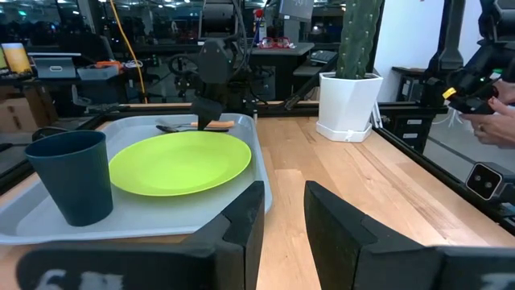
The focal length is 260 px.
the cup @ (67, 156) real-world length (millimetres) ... 119
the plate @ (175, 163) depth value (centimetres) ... 47.9
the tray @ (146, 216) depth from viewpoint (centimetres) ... 35.0
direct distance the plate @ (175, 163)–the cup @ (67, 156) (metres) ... 0.206
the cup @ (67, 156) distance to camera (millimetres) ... 281
